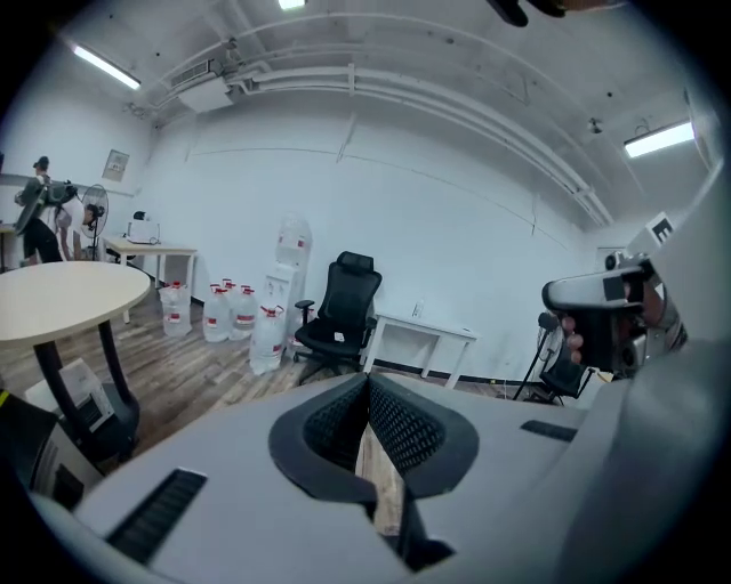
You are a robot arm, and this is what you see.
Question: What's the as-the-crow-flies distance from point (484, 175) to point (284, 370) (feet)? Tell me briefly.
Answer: Approximately 10.8 feet.

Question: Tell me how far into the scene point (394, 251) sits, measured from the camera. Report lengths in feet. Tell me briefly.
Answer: Approximately 6.1 feet.

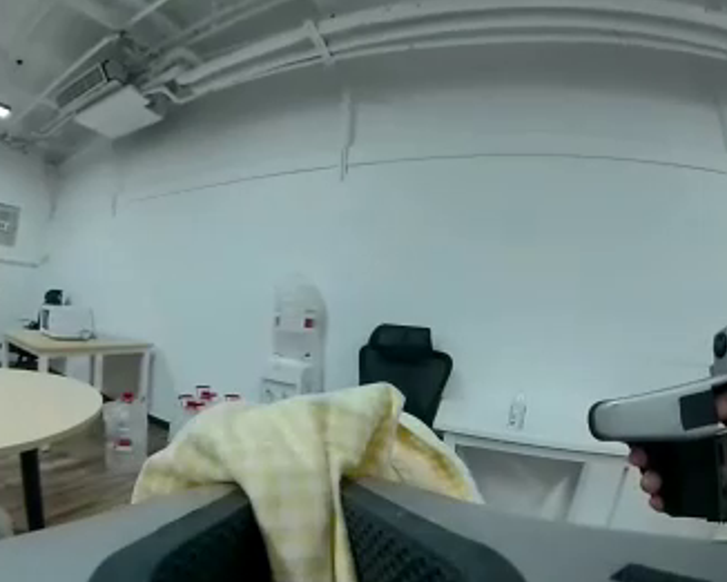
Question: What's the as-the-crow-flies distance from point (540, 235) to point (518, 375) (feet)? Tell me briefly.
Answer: Approximately 2.8 feet.

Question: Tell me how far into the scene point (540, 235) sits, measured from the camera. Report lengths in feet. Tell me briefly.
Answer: Approximately 6.6 feet.

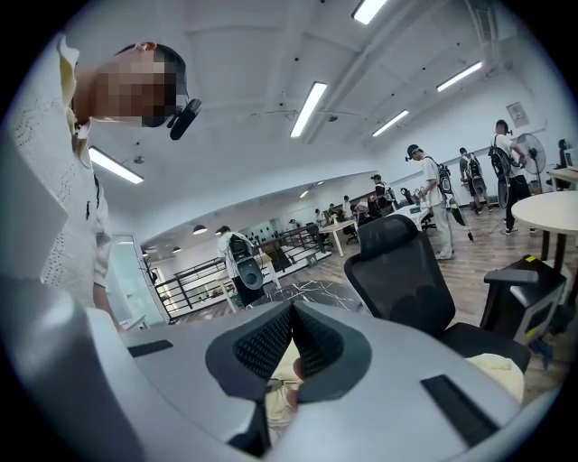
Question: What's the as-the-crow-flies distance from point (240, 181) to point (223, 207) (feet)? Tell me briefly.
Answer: Approximately 2.7 feet.

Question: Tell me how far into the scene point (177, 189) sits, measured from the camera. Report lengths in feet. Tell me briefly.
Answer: Approximately 9.4 feet.

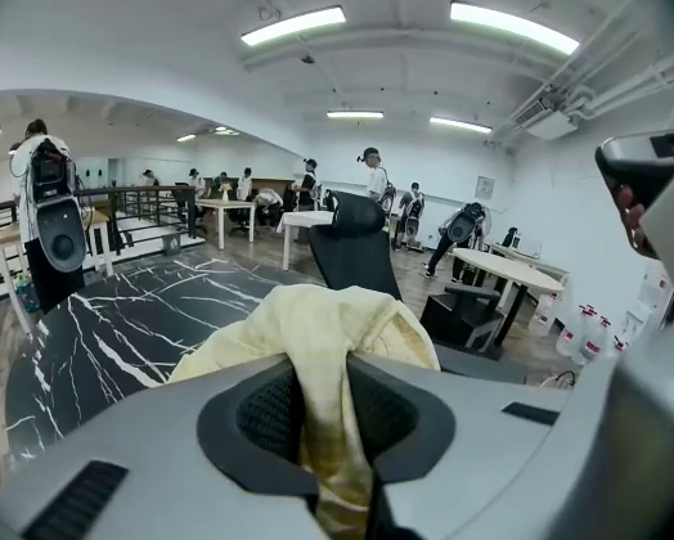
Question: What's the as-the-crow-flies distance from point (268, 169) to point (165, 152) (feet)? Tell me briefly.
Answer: Approximately 11.6 feet.

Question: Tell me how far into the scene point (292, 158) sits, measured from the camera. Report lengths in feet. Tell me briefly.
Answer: Approximately 18.4 feet.

